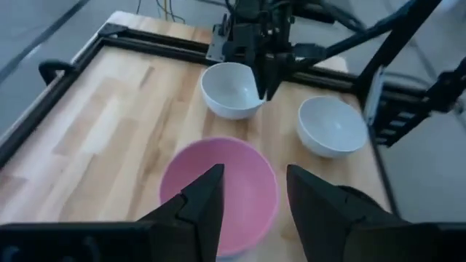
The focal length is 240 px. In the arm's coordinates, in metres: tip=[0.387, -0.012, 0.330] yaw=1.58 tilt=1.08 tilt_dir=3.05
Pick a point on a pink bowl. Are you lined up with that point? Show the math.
Pink bowl: at (251, 189)
Going straight down, the gripper lands: below the image
Offset right in the image ≈ 0.050 m
Offset up in the image ≈ 0.109 m
Image right, in the arm's axes = (cos(yaw), sin(yaw)) = (cos(1.58), sin(1.58)) = (-0.009, 1.000)
Image up, in the arm's axes = (-sin(yaw), cos(yaw)) = (-1.000, -0.009)
Move = offset right × image right + offset up × image up = 0.050 × (-0.009, 1.000) + 0.109 × (-1.000, -0.009) = (-0.109, 0.049) m
Target = tip + move = (0.387, -0.012) + (-0.109, 0.049) = (0.278, 0.037) m
Length of the move = √((-0.109)² + 0.049²) = 0.120 m
Lined up (within 0.02 m)? 0.120 ≥ 0.02, so no
